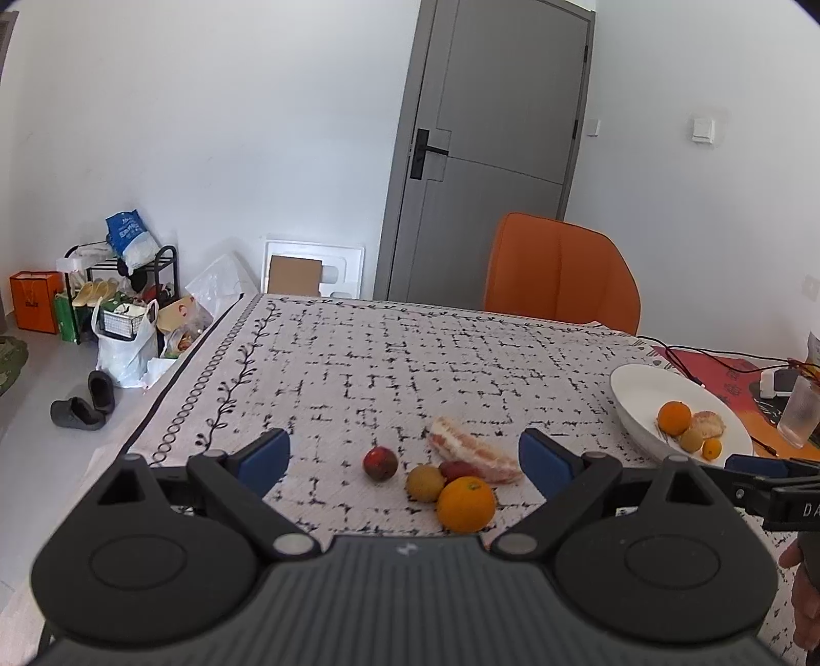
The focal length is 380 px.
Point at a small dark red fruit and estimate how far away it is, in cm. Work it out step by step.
Pixel: (380, 463)
Edge pixels: (368, 476), (392, 452)
Size in pixels = √((392 − 368)² + (476 − 452)²) = 34 px
Actual size ≈ 2.4 cm
Distance = focal length × actual size / size in pixels = 380 × 2.4 / 34 = 26.8 cm
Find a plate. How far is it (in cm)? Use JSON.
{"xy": [641, 389], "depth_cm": 41.3}
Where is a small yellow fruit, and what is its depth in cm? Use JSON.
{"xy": [713, 447], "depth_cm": 30.6}
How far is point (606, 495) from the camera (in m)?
0.08
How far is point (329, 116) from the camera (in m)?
1.46
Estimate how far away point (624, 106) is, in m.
1.22
